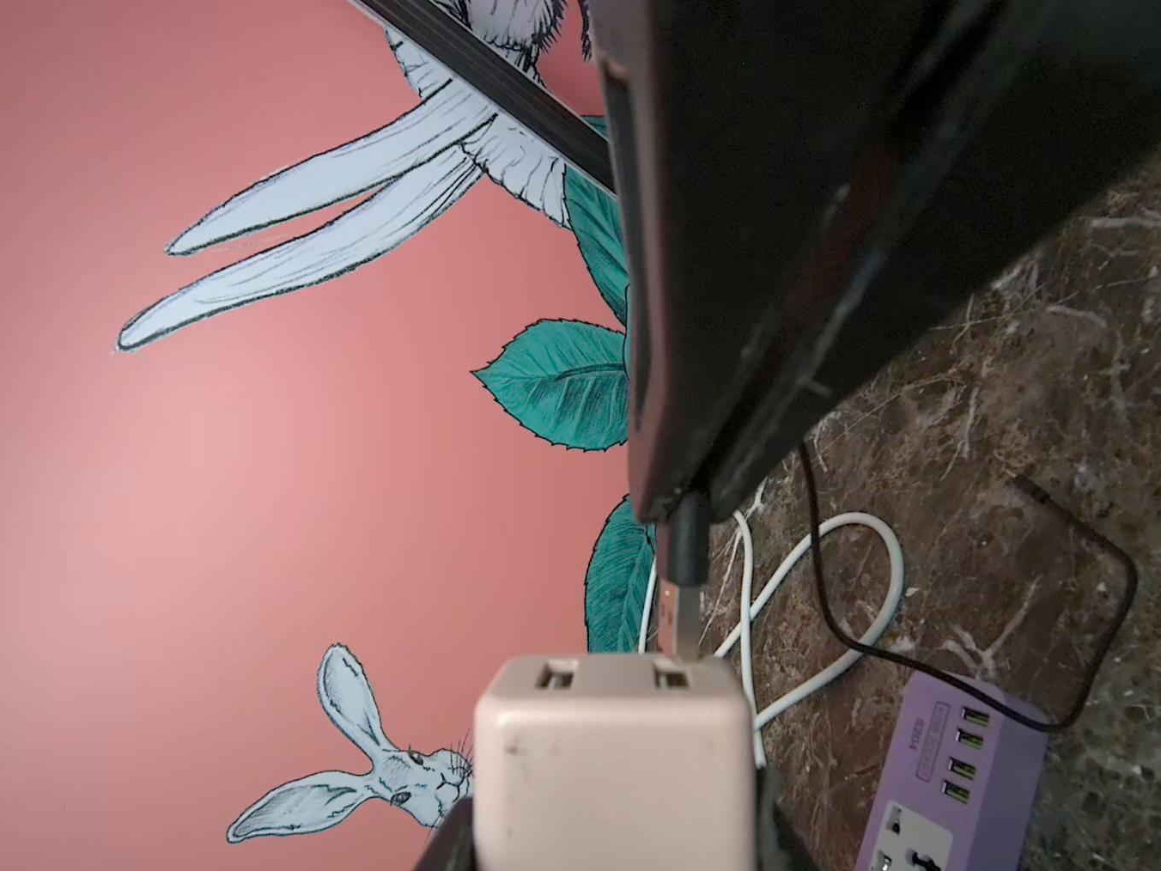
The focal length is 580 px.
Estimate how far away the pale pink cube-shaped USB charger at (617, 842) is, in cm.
7.8
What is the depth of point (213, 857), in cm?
48.1
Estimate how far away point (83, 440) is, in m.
0.49
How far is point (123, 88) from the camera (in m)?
0.53
